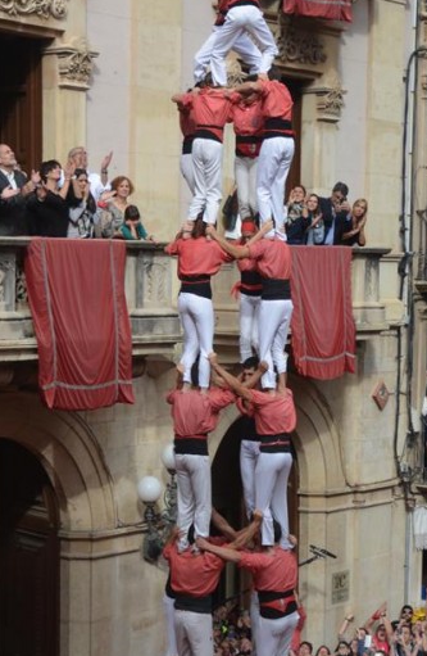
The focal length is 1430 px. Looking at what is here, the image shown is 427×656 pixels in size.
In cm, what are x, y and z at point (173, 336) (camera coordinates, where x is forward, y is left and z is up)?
(1711, 48, -11)

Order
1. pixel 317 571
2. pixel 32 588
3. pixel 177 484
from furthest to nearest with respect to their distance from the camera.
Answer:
pixel 317 571
pixel 32 588
pixel 177 484

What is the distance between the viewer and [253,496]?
1300 cm

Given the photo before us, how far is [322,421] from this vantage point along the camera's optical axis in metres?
21.3

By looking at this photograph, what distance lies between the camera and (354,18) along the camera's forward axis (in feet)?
72.7

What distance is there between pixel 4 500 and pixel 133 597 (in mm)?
2072

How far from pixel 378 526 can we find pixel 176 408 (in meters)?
10.2

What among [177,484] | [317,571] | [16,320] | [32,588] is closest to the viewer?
[177,484]

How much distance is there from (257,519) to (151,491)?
468 cm

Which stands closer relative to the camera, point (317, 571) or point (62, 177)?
point (62, 177)

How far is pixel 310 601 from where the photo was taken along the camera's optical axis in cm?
2134

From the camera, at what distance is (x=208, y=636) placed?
41.3ft

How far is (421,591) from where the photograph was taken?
23539 mm

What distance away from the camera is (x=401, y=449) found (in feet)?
74.2

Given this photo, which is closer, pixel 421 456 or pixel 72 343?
pixel 72 343

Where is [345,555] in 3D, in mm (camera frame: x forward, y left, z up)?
(21564, -2007, -3442)

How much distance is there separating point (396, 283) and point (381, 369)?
1.44 m

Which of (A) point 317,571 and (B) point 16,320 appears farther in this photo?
(A) point 317,571

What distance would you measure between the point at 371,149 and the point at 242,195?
29.8 ft

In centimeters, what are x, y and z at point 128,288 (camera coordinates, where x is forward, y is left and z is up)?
(1661, 98, 46)

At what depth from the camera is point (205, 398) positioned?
12.6 metres

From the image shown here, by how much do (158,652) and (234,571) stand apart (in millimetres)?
3553

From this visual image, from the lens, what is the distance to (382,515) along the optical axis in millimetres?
22216
